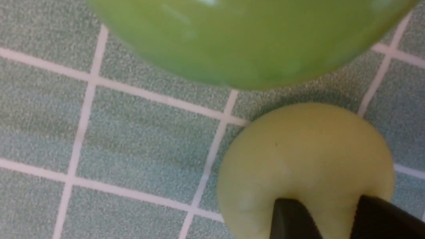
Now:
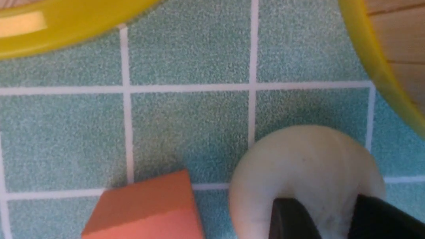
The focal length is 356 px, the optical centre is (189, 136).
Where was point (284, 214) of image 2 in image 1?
on the gripper
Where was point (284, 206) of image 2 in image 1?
on the gripper
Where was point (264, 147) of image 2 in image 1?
moved
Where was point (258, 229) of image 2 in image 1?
moved
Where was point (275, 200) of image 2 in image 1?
on the gripper
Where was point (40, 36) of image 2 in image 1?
out of view
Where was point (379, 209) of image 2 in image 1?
on the gripper
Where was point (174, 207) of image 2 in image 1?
out of view
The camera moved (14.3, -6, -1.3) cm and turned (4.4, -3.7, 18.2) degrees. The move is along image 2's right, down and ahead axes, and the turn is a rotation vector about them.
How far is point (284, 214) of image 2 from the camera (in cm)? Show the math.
Same point in image 1: it moves with the camera, so can't triangulate
Depth by eye ≈ 10.3 cm
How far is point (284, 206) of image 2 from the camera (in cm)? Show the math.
Same point in image 1: it moves with the camera, so can't triangulate
Depth by eye ≈ 10.7 cm
